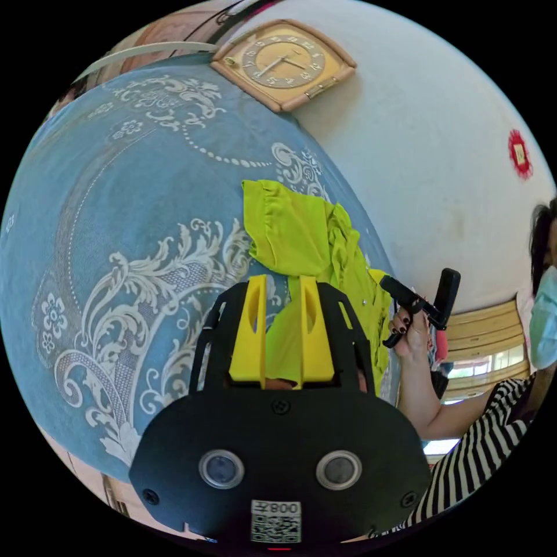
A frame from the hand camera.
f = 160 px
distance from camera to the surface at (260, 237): 258mm
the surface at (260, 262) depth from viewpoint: 257mm
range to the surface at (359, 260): 555mm
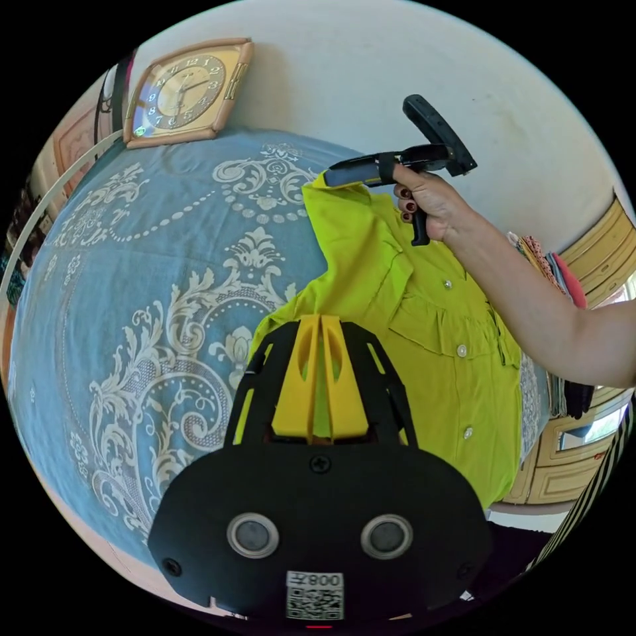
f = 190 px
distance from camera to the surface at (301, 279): 252mm
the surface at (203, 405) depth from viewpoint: 161mm
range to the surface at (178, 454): 129mm
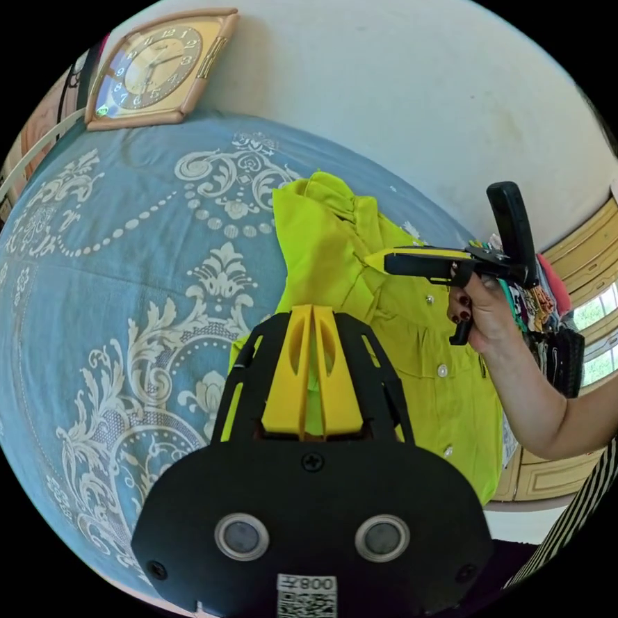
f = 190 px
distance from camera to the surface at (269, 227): 279mm
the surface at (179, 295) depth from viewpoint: 194mm
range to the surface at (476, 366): 368mm
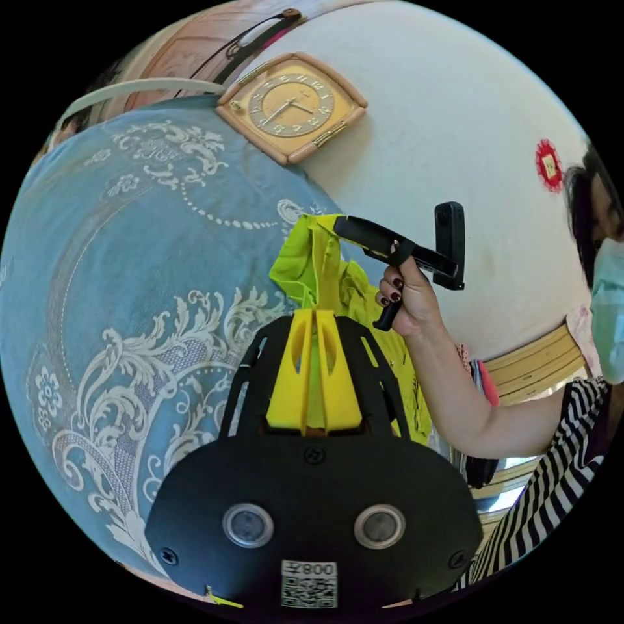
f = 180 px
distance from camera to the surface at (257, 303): 272mm
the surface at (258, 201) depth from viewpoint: 353mm
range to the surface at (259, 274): 291mm
